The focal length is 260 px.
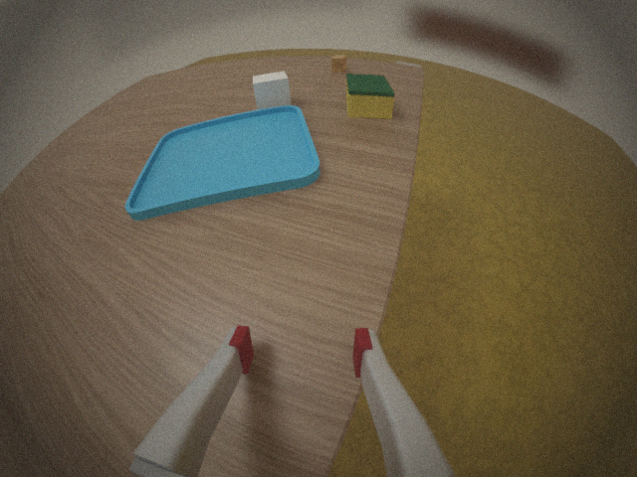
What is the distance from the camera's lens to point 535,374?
577 mm

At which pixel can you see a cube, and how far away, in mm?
[272, 89], 298 mm

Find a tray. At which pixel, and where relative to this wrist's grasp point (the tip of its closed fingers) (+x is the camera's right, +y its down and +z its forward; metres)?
(226, 162), offset (-0.085, -0.131, 0.119)

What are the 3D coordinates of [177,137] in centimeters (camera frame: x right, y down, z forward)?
(-19.2, -13.8, 29.5)

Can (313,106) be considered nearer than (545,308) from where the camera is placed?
Yes

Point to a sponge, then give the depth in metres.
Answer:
[369, 96], 0.274 metres

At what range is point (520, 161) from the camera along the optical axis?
137.0 centimetres

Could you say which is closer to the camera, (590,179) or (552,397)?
(552,397)

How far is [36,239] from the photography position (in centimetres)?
19.6

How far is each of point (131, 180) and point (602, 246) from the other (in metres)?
2.063

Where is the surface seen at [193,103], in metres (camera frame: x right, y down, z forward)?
(-0.232, -0.250, 0.393)

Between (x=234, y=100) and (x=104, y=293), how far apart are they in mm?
354

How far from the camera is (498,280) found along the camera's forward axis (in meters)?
0.830

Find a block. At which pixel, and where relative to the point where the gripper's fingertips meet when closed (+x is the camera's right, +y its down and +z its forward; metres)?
(338, 64), offset (0.050, -0.409, 0.315)

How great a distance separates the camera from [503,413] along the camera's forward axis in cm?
52.4

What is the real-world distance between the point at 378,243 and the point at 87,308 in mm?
236

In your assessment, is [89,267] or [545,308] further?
[545,308]

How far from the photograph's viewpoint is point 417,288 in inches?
33.10

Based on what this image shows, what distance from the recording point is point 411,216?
1.058m

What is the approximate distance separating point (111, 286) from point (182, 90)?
1.723ft

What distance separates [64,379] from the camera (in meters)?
0.102
